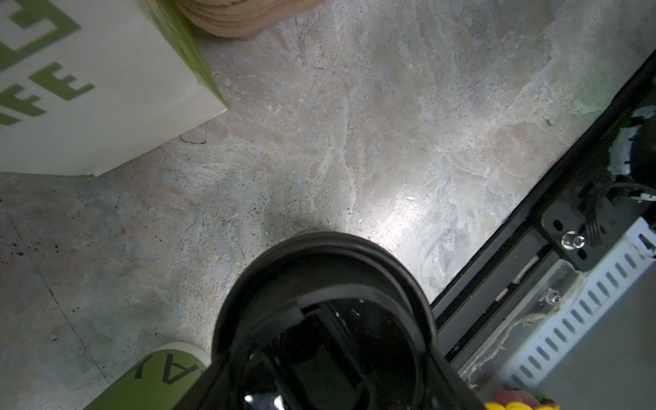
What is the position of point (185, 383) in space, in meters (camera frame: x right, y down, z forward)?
(-0.096, 0.113, 0.162)

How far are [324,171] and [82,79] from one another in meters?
0.138

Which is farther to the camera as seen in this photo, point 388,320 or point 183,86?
point 183,86

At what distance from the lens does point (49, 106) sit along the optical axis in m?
0.091

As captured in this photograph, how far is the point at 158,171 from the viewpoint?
185 millimetres

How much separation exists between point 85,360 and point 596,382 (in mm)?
455

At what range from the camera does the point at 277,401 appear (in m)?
0.078

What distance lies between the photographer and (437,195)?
0.207 m

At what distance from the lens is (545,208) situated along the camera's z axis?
0.676 feet

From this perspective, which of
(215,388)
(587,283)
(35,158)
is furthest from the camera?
(587,283)

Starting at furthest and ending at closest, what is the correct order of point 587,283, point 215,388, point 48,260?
point 587,283
point 48,260
point 215,388

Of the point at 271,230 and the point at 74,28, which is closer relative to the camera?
the point at 74,28

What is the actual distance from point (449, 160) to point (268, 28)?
16.9cm

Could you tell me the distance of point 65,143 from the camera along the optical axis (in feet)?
0.396

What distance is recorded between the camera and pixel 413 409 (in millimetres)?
81

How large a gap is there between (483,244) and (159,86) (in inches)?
9.80

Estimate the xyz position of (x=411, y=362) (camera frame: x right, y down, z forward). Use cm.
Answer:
(2.8, 4.9, 8.1)

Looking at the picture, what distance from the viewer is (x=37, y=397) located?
190 mm

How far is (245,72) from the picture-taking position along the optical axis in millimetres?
185

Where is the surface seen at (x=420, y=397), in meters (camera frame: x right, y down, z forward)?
(0.031, 0.060, 0.081)

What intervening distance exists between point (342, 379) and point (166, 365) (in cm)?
15.4

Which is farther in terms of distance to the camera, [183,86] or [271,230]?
[271,230]

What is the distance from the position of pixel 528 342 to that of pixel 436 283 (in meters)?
0.102
